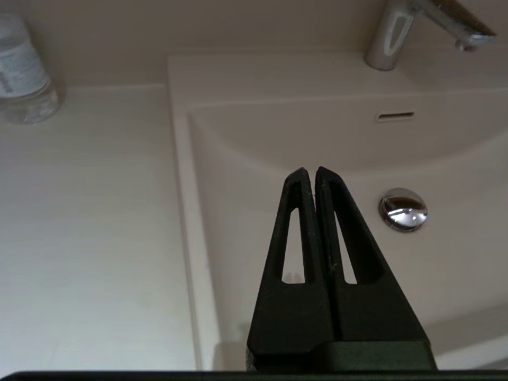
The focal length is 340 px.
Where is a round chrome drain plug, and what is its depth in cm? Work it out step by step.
Position in the image: (401, 204)
Edge pixels: (386, 193), (419, 226)
Span in pixels = √((419 - 386)² + (226 - 193)²) = 47 px
Real span ≈ 6.6 cm
Depth = focal length · real span / span in pixels = 340 · 6.6 / 47 = 47.7 cm
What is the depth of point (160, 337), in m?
0.30
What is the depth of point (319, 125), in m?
0.47
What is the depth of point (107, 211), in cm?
37.1
